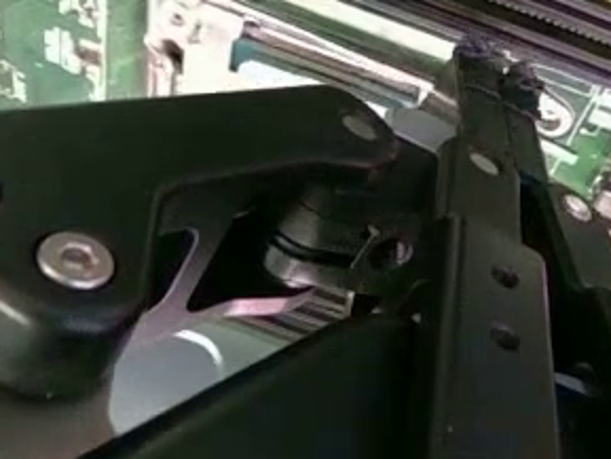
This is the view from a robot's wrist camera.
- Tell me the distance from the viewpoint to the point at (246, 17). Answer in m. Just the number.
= 0.173
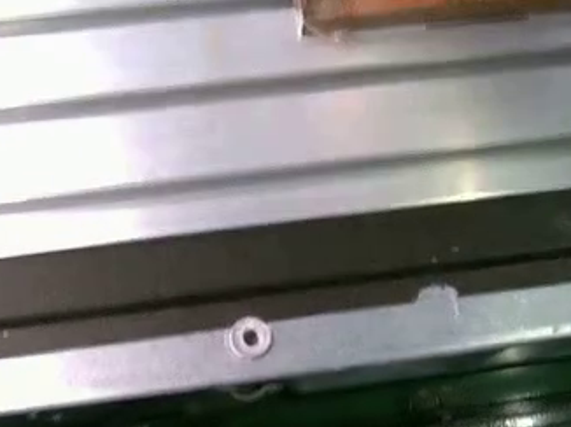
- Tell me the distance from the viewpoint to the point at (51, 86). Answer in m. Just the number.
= 0.282
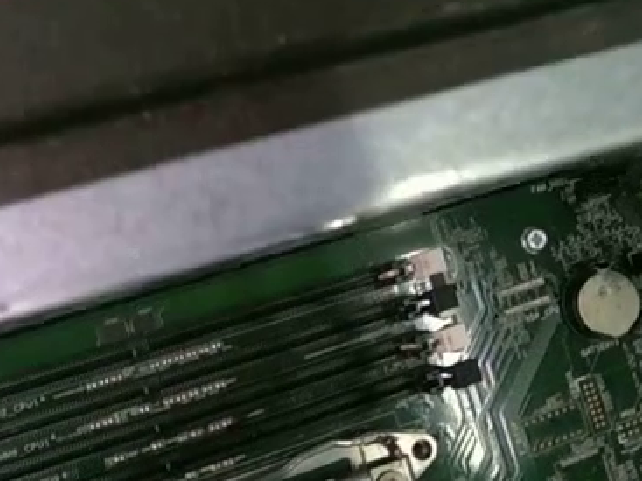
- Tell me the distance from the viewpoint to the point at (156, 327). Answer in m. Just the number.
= 0.182
